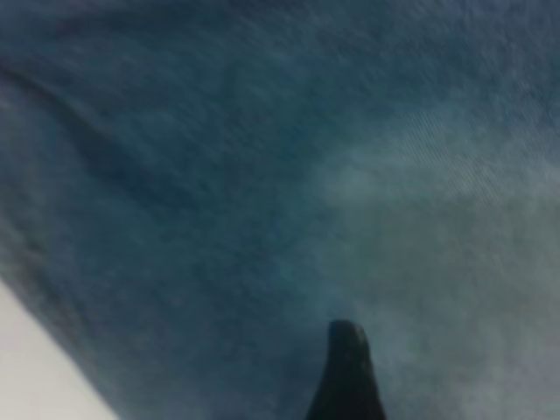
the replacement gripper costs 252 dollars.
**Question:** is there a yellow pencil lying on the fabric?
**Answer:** no, there's no yellow pencil in view.

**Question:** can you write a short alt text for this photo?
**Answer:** a blurry close-up of blue fabric with a faded patch and a dark pointed tip at the bottom edge.

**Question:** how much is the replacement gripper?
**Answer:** 252 dollars

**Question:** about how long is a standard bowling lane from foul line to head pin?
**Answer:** about 60 feet

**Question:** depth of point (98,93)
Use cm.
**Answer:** 17.4 centimetres.

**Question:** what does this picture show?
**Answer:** it shows a blurry close-up of worn blue denim-like cloth, with a pale surface in the lower left corner and a dark tip poking in from the bottom.

